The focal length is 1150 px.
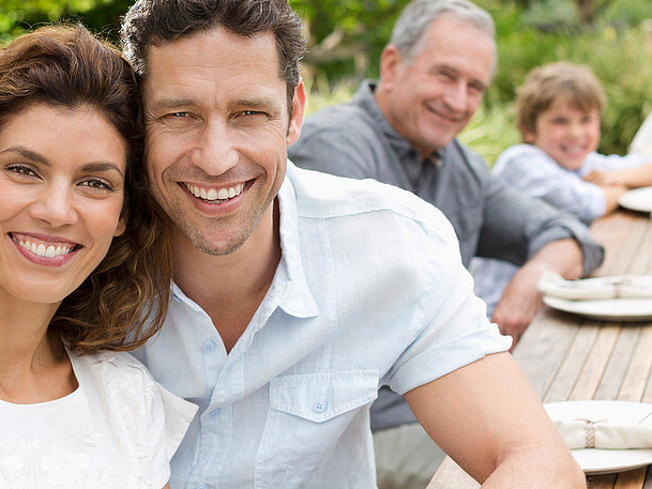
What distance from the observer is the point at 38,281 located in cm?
180

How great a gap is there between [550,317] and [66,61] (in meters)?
1.68

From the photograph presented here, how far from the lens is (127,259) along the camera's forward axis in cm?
199

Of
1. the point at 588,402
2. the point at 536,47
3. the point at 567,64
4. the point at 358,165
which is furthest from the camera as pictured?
the point at 536,47

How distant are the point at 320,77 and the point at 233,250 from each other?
6.10 m

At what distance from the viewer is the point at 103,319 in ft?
6.43

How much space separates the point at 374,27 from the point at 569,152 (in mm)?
3694

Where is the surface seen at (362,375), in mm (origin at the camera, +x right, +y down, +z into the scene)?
(66, 235, 2067)

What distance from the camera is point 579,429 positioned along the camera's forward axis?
6.88 feet

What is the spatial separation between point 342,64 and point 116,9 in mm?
1968

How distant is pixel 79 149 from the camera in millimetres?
1800

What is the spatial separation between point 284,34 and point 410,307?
1.73 feet

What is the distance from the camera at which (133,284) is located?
6.52 feet

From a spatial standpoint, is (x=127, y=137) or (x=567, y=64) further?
(x=567, y=64)

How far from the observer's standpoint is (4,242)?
1.79m

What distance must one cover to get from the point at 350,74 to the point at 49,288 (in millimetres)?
8083

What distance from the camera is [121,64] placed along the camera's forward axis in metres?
1.90

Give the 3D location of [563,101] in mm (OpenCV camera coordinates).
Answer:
(928, -560, 4468)

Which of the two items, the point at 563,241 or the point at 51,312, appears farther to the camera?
the point at 563,241

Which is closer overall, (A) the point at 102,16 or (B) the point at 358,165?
(B) the point at 358,165

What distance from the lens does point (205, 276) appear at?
2.07 m

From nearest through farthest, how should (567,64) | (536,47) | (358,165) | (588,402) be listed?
1. (588,402)
2. (358,165)
3. (567,64)
4. (536,47)

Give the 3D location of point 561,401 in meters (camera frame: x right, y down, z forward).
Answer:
(0.49, 0.33, 2.39)
